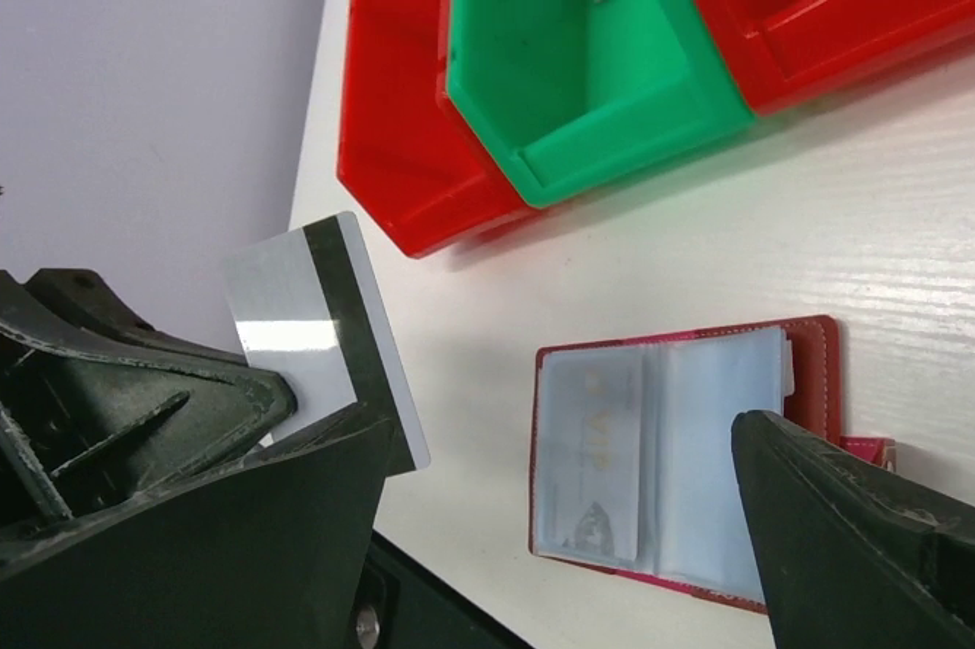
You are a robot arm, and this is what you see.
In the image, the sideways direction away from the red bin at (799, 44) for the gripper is left.
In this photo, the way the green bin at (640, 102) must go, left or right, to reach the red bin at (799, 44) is right.
